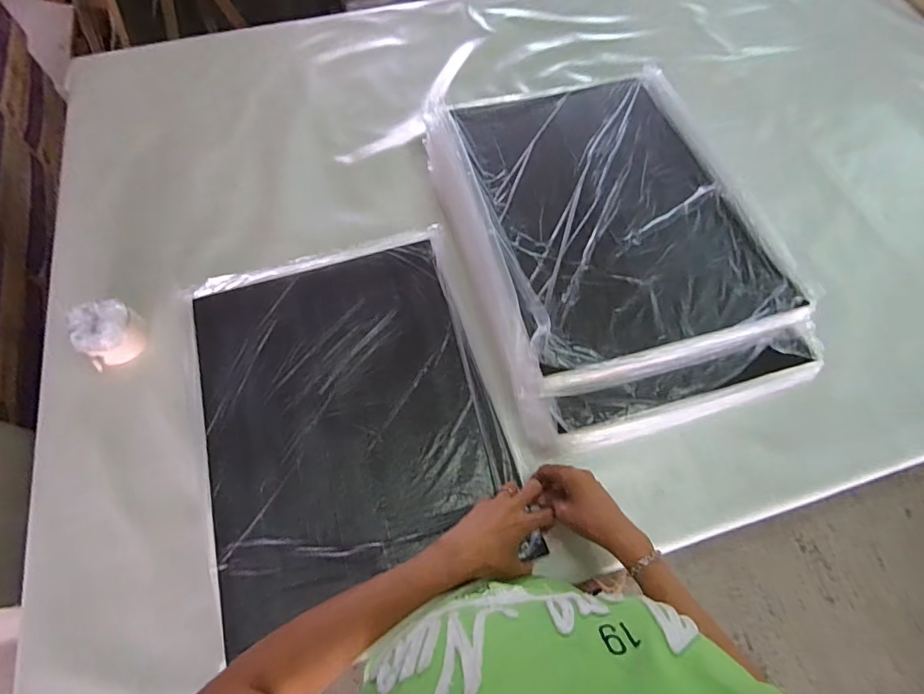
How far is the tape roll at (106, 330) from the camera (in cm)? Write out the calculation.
Endpoints: (68, 335), (145, 335)
Actual size ≈ 10.8 cm
Size in pixels = 145 − 68 = 77 px
Focal length ≈ 470 px
Depth = focal length × actual size ÷ size in pixels = 470 × 10.8 ÷ 77 = 65.9 cm
